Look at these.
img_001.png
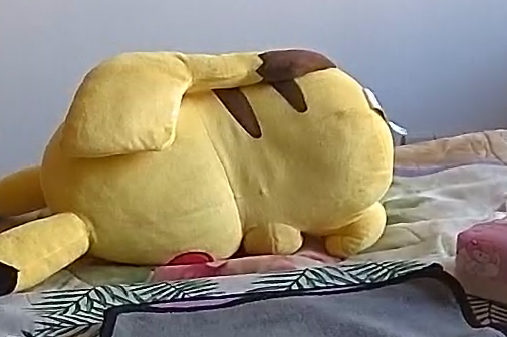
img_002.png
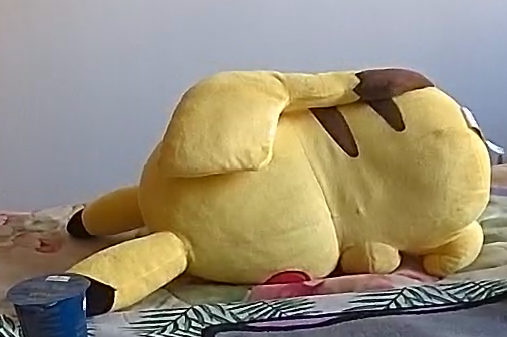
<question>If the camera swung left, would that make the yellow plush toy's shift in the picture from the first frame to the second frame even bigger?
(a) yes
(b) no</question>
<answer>a</answer>
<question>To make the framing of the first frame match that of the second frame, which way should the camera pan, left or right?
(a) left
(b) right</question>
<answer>a</answer>
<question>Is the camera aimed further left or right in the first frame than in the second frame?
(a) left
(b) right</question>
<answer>b</answer>
